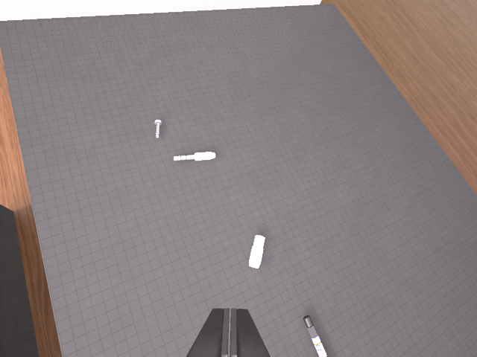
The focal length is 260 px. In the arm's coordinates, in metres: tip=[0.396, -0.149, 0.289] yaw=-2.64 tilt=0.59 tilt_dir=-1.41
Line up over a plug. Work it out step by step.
Plug: pixel (256, 251)
Going straight down, the gripper lands at: (188, 301)
Error right in the image ≈ 0.079 m
Error up in the image ≈ 0.059 m
Image right, in the arm's axes = (cos(yaw), sin(yaw)) = (cos(-2.64), sin(-2.64)) = (-0.877, -0.481)
Image up, in the arm's axes = (-sin(yaw), cos(yaw)) = (0.481, -0.877)
Move = error right * image right + error up * image up = 0.079 * (-0.877, -0.481) + 0.059 * (0.481, -0.877) = (-0.041, -0.090) m
Target = tip + move = (0.396, -0.149) + (-0.041, -0.090) = (0.355, -0.239) m
Distance to move = sqrt((-0.041)^2 + (-0.090)^2) = 0.099 m
Lined up to begin with (within 0.02 m)? 0.099 >= 0.02, so no
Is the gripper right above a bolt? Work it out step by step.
Bolt: pixel (158, 124)
Going straight down, the gripper lands at: (188, 301)
Error right in the image ≈ -0.068 m
Error up in the image ≈ 0.232 m
Image right, in the arm's axes = (cos(yaw), sin(yaw)) = (cos(-2.64), sin(-2.64)) = (-0.877, -0.481)
Image up, in the arm's axes = (-sin(yaw), cos(yaw)) = (0.481, -0.877)
Move = error right * image right + error up * image up = -0.068 * (-0.877, -0.481) + 0.232 * (0.481, -0.877) = (0.171, -0.171) m
Target = tip + move = (0.396, -0.149) + (0.171, -0.171) = (0.567, -0.320) m
Distance to move = sqrt(0.171^2 + (-0.171)^2) = 0.242 m
Lined up (within 0.02 m)? 0.242 >= 0.02, so no
